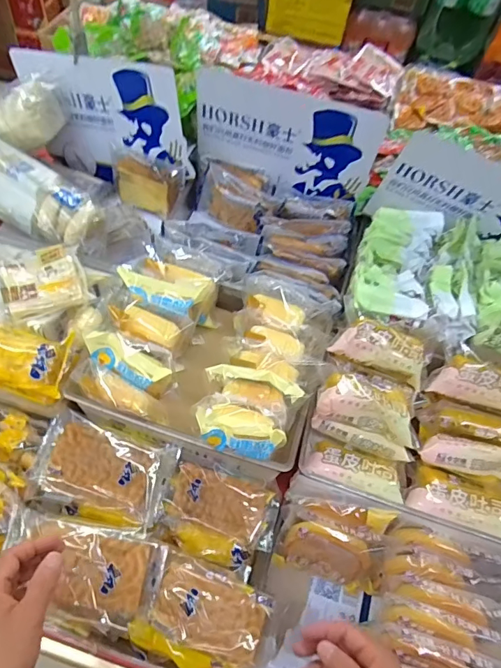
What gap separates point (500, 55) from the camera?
1655 millimetres

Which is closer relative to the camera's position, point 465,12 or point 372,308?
point 372,308

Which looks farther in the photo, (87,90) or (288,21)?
(288,21)

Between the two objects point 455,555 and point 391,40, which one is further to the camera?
point 391,40

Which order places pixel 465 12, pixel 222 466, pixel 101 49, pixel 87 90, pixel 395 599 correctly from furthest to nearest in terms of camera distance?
pixel 465 12, pixel 101 49, pixel 87 90, pixel 222 466, pixel 395 599

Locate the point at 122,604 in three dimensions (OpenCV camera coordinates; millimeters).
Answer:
(-140, 297, 454)

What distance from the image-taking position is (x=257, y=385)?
0.553 m

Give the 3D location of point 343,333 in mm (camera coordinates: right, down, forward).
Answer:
(126, 3, 633)

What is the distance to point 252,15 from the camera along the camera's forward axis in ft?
5.822

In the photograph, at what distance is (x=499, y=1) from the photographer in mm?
1600

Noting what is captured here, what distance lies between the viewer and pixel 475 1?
1599mm

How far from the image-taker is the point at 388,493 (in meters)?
0.555

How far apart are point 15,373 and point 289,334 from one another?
35.0cm

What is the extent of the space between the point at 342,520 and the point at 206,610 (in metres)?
0.192

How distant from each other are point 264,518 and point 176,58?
72.3cm

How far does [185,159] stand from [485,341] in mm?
540

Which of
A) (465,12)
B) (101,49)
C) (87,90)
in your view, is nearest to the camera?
(87,90)

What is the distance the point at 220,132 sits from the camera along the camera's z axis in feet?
2.528

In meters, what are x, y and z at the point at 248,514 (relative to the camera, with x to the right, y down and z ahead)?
(-0.003, 0.243, 0.580)

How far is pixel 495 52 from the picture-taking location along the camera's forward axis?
1.656 meters

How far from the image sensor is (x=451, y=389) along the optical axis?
616mm

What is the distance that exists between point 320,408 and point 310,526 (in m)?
0.144

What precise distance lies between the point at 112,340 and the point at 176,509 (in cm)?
22.9
